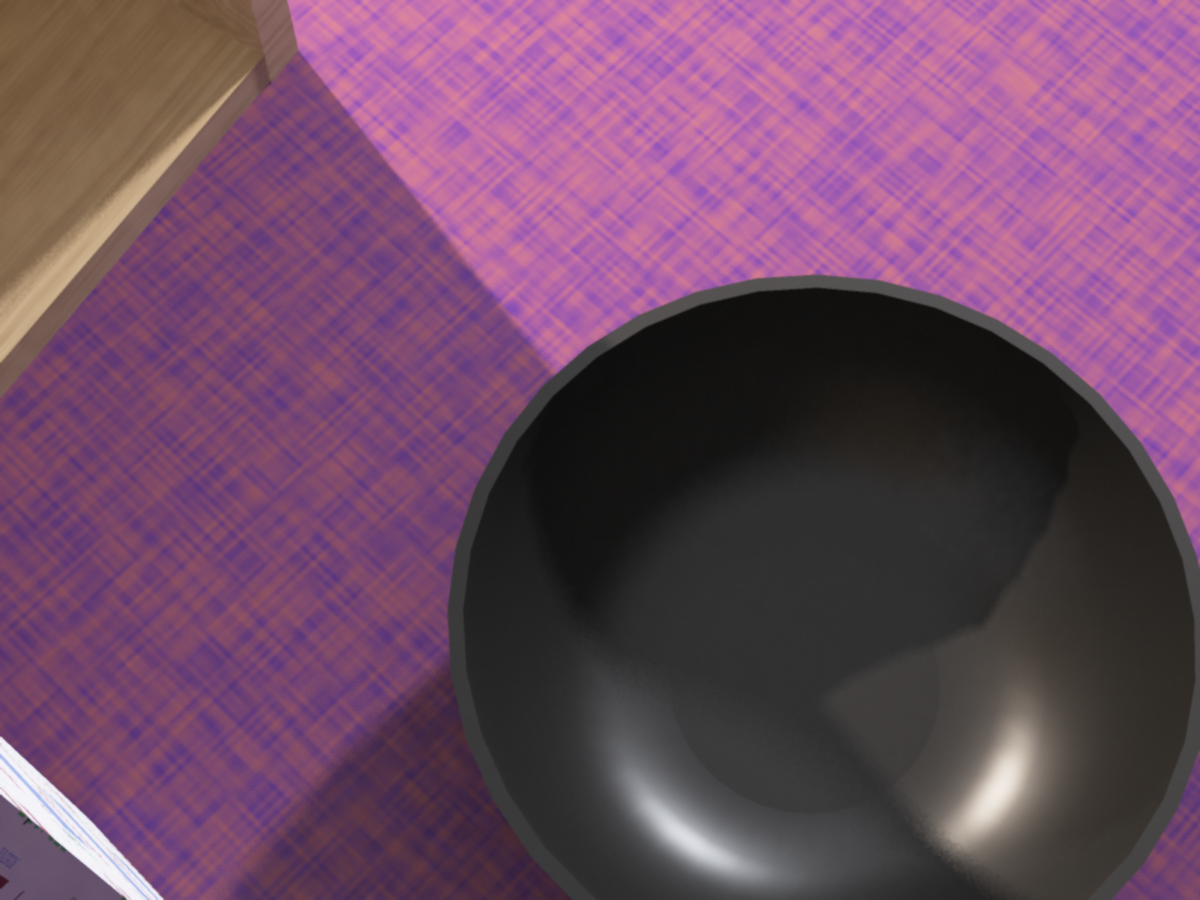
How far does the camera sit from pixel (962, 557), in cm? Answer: 43.2
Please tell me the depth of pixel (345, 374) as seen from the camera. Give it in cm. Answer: 45.5
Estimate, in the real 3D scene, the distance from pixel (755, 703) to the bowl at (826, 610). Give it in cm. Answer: 2.6
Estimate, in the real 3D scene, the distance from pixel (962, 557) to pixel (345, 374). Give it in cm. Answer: 14.4
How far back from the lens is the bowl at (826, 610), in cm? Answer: 43.1
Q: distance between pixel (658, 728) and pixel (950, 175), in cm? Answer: 15.4
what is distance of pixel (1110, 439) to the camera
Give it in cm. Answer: 40.1
